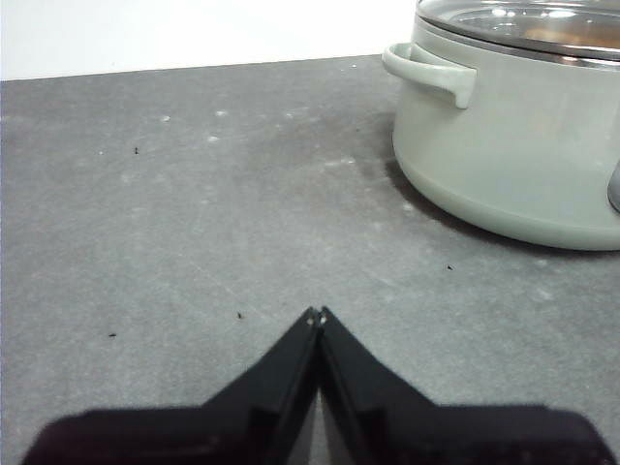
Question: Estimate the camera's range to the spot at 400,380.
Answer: 3.5 inches

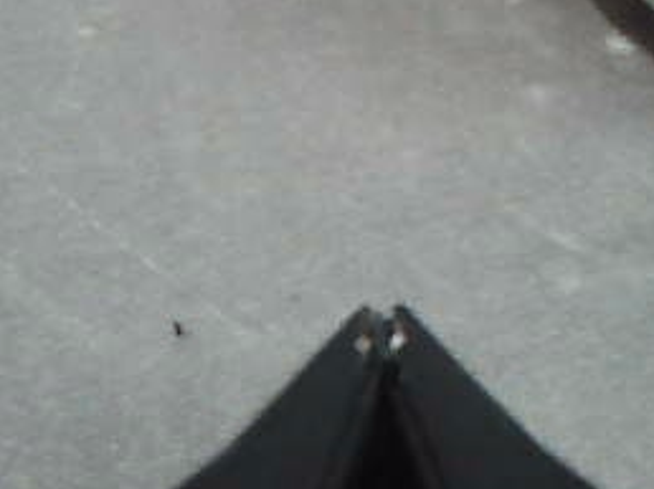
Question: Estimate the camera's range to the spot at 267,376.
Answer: 10.4 inches

